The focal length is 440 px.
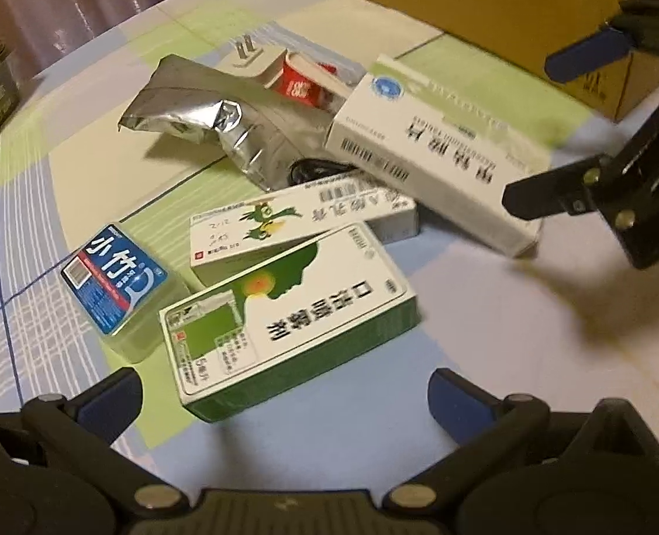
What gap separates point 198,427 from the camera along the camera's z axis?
0.655 ft

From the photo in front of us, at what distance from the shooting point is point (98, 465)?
63 mm

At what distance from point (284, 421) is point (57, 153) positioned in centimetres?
35.7

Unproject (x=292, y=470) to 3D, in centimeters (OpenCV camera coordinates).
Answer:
(-1.5, 9.2, 18.2)

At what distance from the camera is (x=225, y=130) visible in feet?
0.849

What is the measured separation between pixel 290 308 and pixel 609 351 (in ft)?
0.536

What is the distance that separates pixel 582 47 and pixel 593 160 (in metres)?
0.106

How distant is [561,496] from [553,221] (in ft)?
0.706

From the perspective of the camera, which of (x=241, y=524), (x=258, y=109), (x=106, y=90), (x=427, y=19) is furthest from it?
(x=106, y=90)

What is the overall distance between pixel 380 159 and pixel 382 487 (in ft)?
0.508

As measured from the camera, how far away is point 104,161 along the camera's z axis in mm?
343

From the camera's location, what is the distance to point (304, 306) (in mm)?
196

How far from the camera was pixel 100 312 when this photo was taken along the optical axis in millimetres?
212

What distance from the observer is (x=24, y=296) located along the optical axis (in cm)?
26.9

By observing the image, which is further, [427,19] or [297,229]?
[427,19]

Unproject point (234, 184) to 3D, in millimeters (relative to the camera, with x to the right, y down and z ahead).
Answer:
(-66, -58, 297)

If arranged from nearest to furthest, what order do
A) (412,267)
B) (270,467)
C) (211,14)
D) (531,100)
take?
(270,467) < (412,267) < (531,100) < (211,14)

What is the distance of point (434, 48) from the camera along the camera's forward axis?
0.366 m

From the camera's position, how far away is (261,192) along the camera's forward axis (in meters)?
0.288

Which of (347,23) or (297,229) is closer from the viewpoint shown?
(297,229)

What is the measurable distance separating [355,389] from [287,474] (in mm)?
51

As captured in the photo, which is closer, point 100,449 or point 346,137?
point 100,449

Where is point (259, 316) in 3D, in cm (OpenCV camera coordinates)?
(-3.2, 2.2, 19.6)
